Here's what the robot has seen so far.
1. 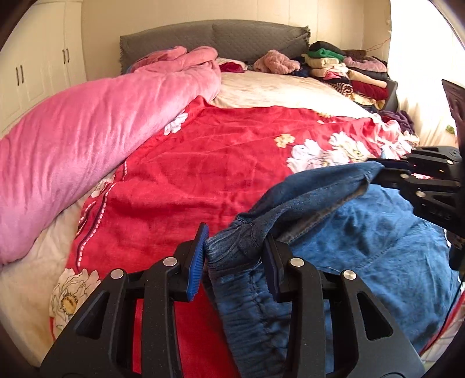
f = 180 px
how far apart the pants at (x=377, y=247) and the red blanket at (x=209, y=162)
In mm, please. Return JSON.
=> {"estimate_mm": 271}
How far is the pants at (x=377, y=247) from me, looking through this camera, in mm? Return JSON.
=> {"estimate_mm": 162}
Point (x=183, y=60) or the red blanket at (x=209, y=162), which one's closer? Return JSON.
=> {"estimate": "red blanket at (x=209, y=162)"}
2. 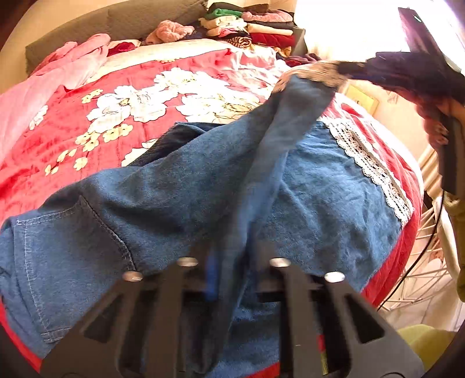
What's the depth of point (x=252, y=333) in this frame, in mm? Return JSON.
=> {"estimate_mm": 85}
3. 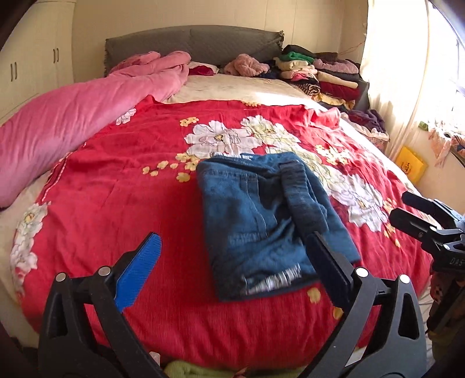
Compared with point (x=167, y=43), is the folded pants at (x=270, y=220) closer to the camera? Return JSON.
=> {"estimate": true}
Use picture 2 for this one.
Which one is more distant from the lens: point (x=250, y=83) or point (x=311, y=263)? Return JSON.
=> {"estimate": "point (x=250, y=83)"}
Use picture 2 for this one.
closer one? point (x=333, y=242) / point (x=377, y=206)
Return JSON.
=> {"estimate": "point (x=333, y=242)"}
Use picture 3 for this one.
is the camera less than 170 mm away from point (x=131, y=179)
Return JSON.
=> {"estimate": false}
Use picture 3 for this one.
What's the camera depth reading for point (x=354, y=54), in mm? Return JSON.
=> {"estimate_mm": 1344}
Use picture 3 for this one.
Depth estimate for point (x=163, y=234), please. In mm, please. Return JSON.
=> {"estimate_mm": 206}
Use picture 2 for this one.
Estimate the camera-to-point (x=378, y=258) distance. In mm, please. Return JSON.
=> {"estimate_mm": 122}
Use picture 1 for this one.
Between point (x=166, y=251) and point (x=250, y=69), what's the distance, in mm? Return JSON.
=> {"estimate_mm": 1768}
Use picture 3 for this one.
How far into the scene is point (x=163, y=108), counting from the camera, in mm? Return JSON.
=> {"estimate_mm": 550}
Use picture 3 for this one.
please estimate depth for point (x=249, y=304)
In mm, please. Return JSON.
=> {"estimate_mm": 157}
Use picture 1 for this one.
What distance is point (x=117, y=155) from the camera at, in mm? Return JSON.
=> {"estimate_mm": 301}
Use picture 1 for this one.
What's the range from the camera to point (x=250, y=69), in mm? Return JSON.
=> {"estimate_mm": 1469}
